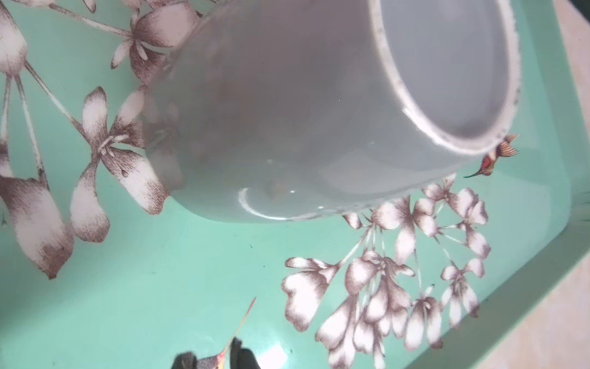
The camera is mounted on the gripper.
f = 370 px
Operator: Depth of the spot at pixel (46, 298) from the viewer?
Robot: 11.5 centimeters.
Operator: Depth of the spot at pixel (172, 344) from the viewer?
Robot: 14.4 centimeters.
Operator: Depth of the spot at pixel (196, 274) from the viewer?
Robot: 15.3 centimeters.
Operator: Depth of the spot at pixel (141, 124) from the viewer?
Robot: 14.1 centimeters.
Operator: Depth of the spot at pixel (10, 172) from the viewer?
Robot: 10.9 centimeters.
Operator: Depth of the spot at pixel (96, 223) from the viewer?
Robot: 12.8 centimeters.
